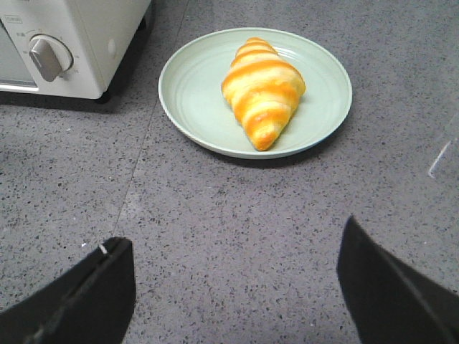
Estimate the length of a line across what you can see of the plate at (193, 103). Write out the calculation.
Actual span ≈ 19.2 cm
Edges: (159, 93), (351, 93)
Apparent span = 351 - 159 = 192 px
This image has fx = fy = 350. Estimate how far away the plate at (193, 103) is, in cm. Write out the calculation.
Distance = focal length × actual span / apparent span = 350 × 19.2 / 192 = 35.0 cm
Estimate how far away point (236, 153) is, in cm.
30.7
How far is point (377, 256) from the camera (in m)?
0.093
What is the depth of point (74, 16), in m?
0.284
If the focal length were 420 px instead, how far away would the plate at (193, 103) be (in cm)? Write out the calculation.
Distance = focal length × actual span / apparent span = 420 × 19.2 / 192 = 42.0 cm
